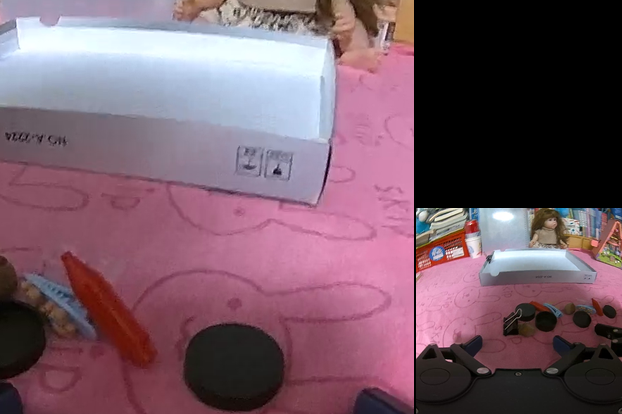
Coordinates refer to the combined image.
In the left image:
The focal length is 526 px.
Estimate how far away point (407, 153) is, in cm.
31.7
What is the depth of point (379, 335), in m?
0.189
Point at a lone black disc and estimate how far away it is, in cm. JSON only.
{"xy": [234, 358], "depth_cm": 17.2}
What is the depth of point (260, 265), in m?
0.220
